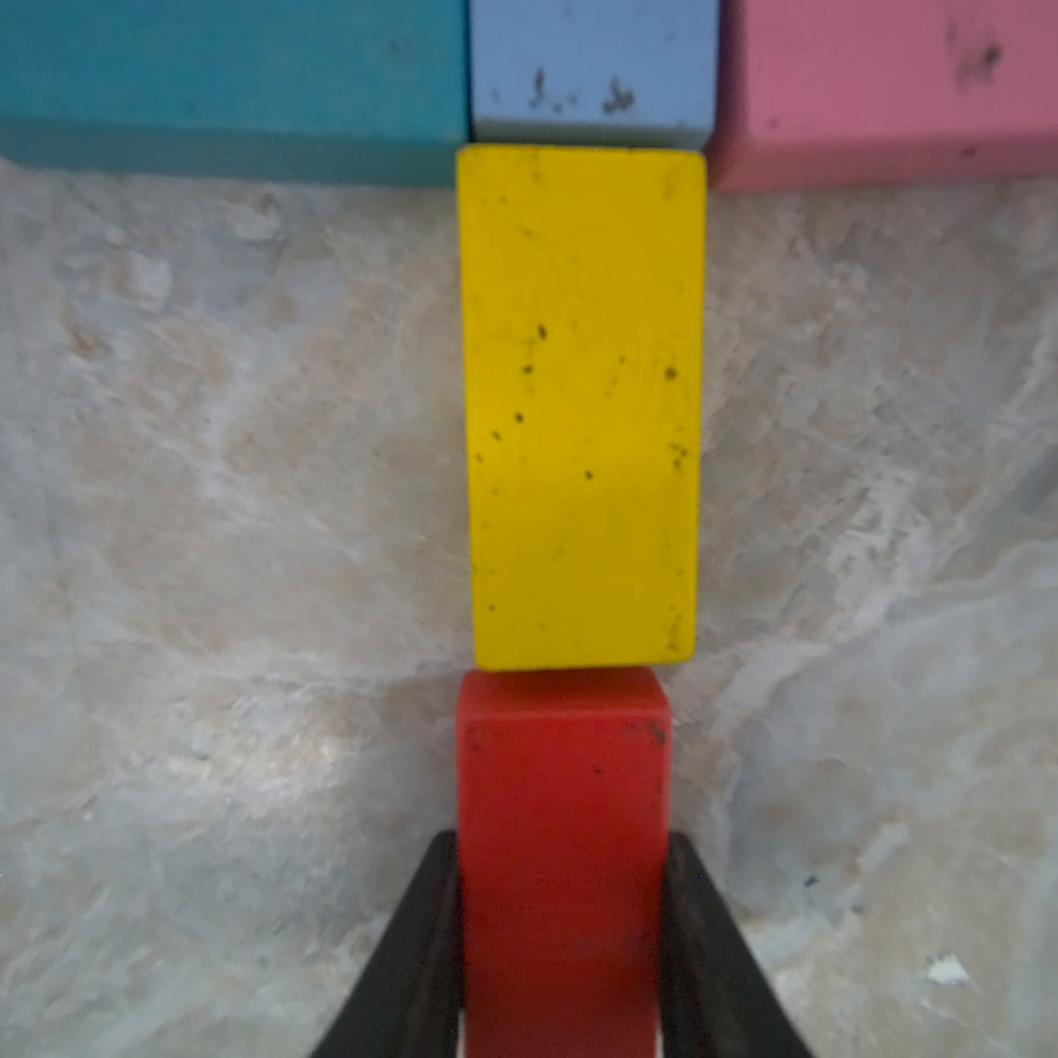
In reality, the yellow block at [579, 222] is 3.0 centimetres wide.
